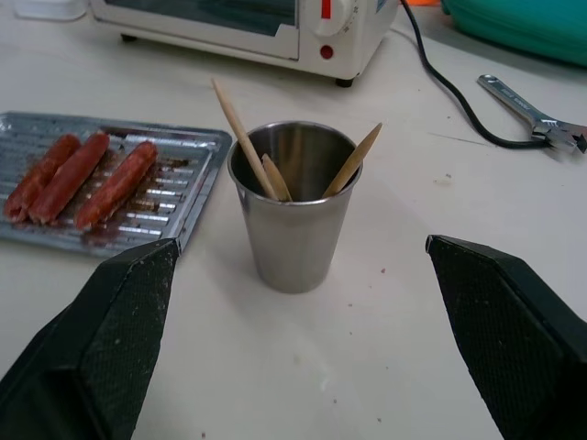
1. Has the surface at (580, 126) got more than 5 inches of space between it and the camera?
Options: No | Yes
Yes
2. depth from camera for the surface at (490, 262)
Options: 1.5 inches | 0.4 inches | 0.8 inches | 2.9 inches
2.9 inches
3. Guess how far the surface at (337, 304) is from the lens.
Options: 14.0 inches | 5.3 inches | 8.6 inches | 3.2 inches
8.6 inches
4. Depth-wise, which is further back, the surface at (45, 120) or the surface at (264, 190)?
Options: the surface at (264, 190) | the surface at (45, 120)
the surface at (45, 120)
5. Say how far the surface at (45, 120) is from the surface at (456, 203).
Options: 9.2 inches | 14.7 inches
14.7 inches
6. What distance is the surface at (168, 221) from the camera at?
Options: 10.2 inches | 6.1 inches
10.2 inches
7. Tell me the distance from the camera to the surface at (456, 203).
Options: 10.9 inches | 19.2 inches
10.9 inches
